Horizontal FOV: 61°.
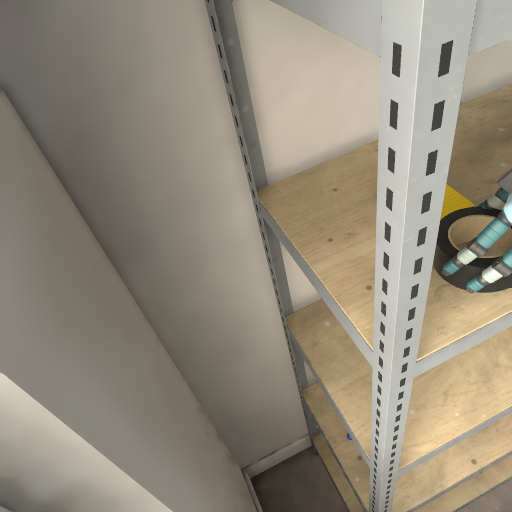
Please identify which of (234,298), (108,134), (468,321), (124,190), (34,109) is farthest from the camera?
(234,298)

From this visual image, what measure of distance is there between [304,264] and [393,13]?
1.549 ft

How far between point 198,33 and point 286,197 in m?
0.311

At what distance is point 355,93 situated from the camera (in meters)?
0.824

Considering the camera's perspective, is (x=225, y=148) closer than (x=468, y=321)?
No

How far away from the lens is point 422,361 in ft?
1.809

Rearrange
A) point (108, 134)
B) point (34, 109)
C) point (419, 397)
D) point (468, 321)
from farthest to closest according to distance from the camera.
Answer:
point (419, 397) > point (108, 134) > point (34, 109) > point (468, 321)

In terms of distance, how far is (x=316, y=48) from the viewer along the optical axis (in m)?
0.736

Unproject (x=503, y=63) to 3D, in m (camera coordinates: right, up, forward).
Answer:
(0.528, 0.411, 0.928)

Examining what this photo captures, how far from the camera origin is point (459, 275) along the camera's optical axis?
0.561 metres

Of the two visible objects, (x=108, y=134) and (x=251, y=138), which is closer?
(x=108, y=134)

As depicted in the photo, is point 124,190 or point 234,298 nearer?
point 124,190

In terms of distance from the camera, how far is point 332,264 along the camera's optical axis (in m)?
0.680

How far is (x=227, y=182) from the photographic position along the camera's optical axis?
0.835 m

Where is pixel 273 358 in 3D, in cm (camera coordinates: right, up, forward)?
(5.2, -30.7, 130.1)

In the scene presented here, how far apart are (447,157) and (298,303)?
879 millimetres

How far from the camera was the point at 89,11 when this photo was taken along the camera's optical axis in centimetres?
57.5

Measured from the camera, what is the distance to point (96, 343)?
0.497 m

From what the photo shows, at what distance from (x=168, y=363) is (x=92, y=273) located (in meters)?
0.442

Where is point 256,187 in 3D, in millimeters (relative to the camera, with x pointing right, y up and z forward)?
(1, 133, 842)

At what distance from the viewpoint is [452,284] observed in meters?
0.582

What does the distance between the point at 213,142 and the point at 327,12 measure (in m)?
0.458

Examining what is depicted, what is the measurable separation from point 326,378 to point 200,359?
1.135 feet
